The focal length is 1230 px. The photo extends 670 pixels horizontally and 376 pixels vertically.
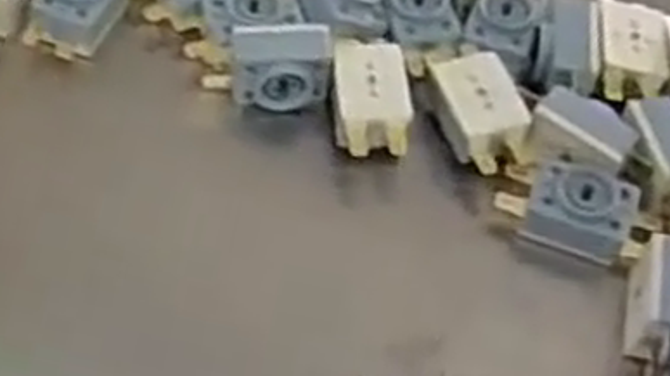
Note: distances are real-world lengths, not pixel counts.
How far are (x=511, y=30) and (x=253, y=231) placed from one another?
0.430 ft

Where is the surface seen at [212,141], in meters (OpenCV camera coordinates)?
(-0.049, -0.018, 0.489)

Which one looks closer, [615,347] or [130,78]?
[615,347]

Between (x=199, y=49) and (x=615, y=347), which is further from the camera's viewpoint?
(x=199, y=49)

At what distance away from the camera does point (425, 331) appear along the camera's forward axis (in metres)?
0.435

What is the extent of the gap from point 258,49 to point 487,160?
9.6cm

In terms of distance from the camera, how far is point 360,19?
1.628ft

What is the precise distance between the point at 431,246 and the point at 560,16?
0.364 ft

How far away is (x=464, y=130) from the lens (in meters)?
0.468

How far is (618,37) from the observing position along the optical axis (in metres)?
0.496

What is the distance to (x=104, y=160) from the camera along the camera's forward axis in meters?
0.477

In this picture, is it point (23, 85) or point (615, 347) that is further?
point (23, 85)

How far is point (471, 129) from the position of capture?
46.7cm

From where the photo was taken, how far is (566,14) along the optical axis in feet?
1.646

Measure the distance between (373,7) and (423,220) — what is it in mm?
91

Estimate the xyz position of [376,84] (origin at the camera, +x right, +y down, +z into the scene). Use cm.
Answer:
(1.5, -3.9, 47.1)

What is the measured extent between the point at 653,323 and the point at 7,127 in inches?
9.90

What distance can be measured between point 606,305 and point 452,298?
5.9 cm

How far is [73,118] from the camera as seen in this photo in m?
0.486

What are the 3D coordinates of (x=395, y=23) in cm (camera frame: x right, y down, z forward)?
(2.4, -6.5, 49.9)

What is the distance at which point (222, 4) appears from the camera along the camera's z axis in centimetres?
49.2
